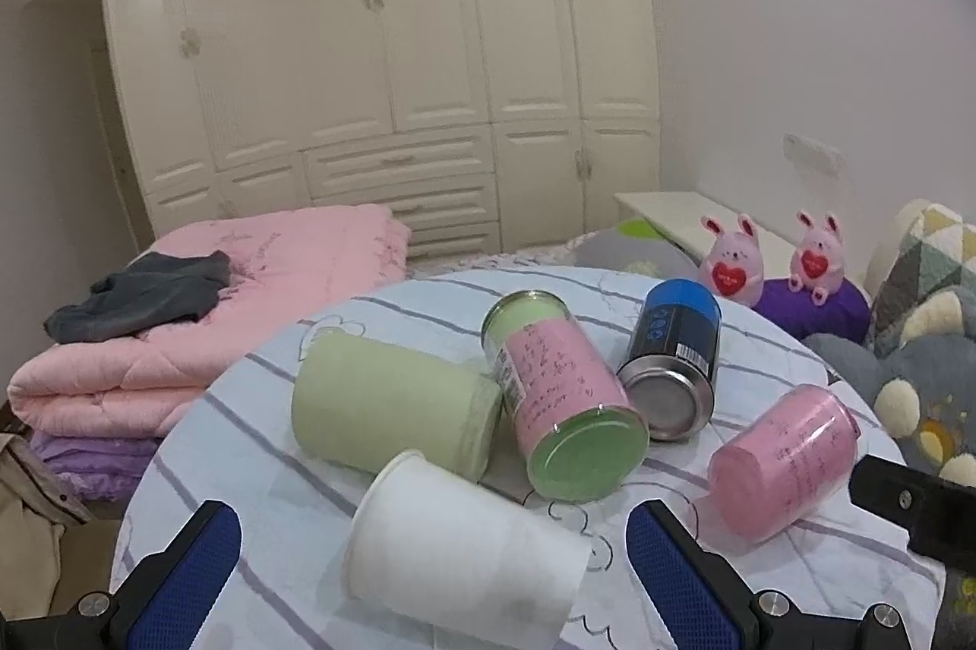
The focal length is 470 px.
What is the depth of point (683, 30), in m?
1.253
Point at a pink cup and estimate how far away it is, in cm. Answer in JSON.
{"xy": [783, 462], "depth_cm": 16.5}
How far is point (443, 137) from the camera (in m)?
1.720
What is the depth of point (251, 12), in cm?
134.8
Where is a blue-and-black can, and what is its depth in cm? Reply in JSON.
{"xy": [672, 354], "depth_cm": 23.3}
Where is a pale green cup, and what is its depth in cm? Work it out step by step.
Position in the image: (389, 405)
Edges: (294, 386), (494, 429)
Size in the image = √((494 − 294)² + (429 − 386)²) = 205 px
True size ≈ 10.7 cm
Depth = focal length × true size / size in the image = 470 × 10.7 / 205 = 24.5 cm
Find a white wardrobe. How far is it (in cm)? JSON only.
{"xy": [365, 60], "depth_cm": 152.1}
